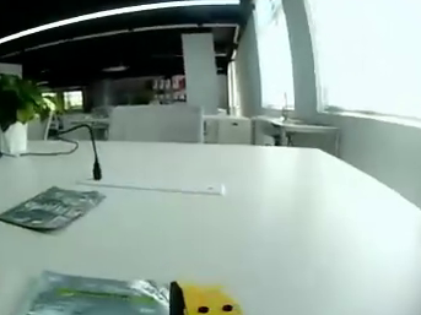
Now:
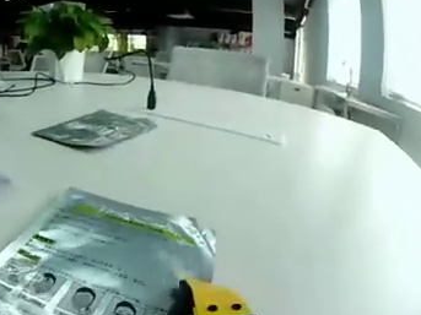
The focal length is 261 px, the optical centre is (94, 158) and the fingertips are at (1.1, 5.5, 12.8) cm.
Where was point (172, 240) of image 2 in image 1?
[137, 302]
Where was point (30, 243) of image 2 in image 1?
out of view
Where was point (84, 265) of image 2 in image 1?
out of view
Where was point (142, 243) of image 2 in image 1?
[114, 308]
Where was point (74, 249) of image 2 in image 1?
out of view
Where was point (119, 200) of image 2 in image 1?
[88, 276]
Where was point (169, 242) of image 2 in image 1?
[135, 303]
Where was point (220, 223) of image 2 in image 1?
[175, 279]
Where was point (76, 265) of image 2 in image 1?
out of view
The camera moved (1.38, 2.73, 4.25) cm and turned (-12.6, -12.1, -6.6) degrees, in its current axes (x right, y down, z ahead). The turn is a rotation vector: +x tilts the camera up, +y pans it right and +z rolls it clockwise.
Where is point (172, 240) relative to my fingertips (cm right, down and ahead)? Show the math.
Same point in image 1: (137, 302)
Lens distortion: too large to triangulate
Depth ≈ 14.8 cm
Right of the camera ≈ 4.7 cm
Down from the camera ≈ 5.0 cm
From the fingertips = (right, down, depth) - fingertips = (4.7, 5.0, 14.8) - (1.1, 5.5, 12.8) = (3.6, -0.5, 2.0) cm
Between the fingers? no
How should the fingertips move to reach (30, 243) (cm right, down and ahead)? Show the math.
Same point in image 1: out of view, so can't triangulate
Depth ≈ 15.2 cm
Right of the camera ≈ -4.0 cm
Down from the camera ≈ 5.2 cm
From the fingertips = (right, down, depth) - fingertips = (-4.0, 5.2, 15.2) - (1.1, 5.5, 12.8) = (-5.1, -0.3, 2.4) cm
Between the fingers? no
